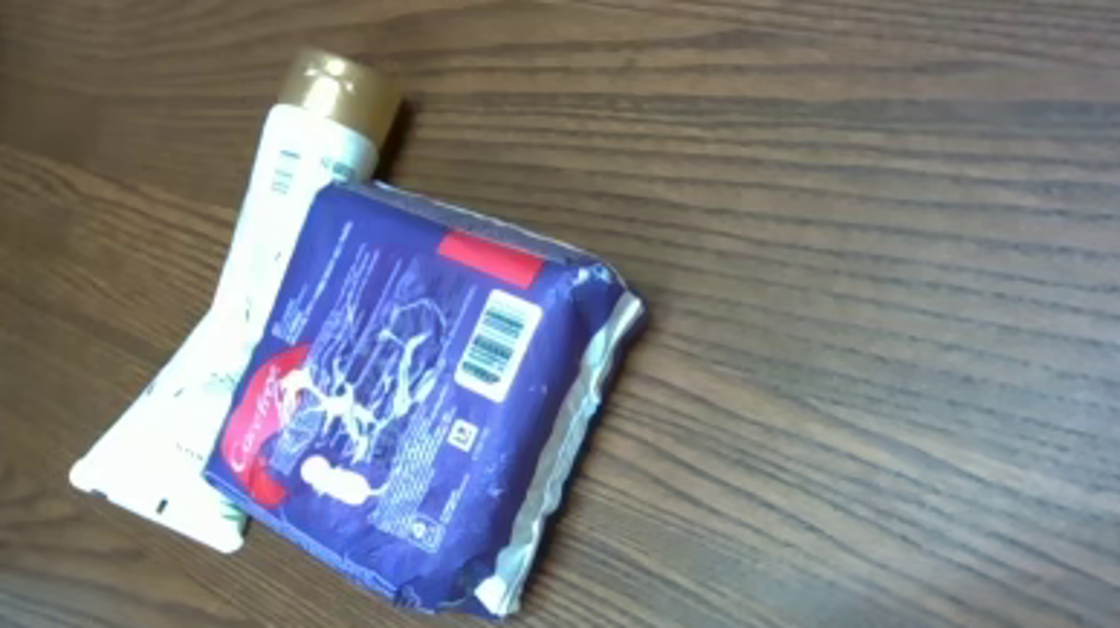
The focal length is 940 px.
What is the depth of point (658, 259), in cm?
34.1
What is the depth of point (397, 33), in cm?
41.6
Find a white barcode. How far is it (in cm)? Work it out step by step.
Pixel: (510, 316)
Edges: (477, 393), (517, 300)
Span in pixels = sqrt((517 - 477)**2 + (393 - 300)**2) = 101 px
True span ~ 3.2 cm
Distance = focal length * true span / span in pixels = 940 * 3.2 / 101 = 29.8 cm
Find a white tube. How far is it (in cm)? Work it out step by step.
Pixel: (331, 120)
Edges: (150, 520), (356, 64)
Span in pixels = sqrt((356 - 150)**2 + (520 - 64)**2) = 500 px
True span ~ 20.9 cm
Distance = focal length * true span / span in pixels = 940 * 20.9 / 500 = 39.3 cm
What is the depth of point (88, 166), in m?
0.506
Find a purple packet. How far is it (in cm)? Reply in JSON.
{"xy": [435, 363], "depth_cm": 31.0}
